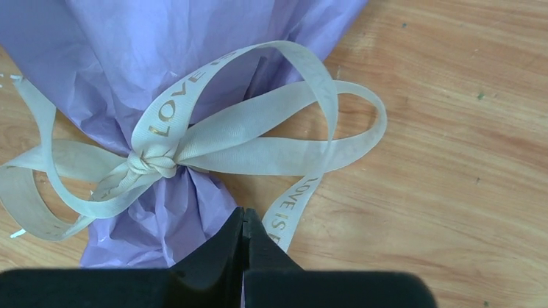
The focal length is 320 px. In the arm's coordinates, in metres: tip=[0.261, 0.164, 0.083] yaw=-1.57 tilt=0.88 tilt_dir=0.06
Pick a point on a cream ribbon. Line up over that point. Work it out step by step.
Cream ribbon: at (221, 146)
Where the gripper would land: (258, 205)
Error right in the image ~ -0.015 m
Error up in the image ~ 0.034 m
Image right, in the arm's axes = (cos(yaw), sin(yaw)) = (cos(-1.57), sin(-1.57)) = (0.001, -1.000)
Image up, in the arm's axes = (-sin(yaw), cos(yaw)) = (1.000, 0.001)
Move = error right * image right + error up * image up = -0.015 * (0.001, -1.000) + 0.034 * (1.000, 0.001) = (0.034, 0.015) m
Target = tip + move = (0.261, 0.164) + (0.034, 0.015) = (0.295, 0.179) m
Length of the move = sqrt(0.034**2 + 0.015**2) = 0.037 m
Lined up already (within 0.02 m)? 0.037 >= 0.02, so no
